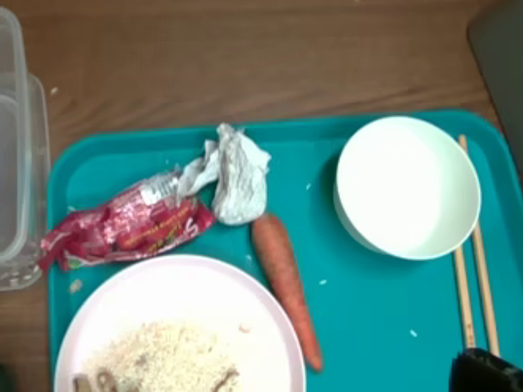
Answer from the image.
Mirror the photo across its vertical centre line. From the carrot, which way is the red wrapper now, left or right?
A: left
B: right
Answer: B
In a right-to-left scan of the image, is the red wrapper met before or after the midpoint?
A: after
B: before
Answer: A
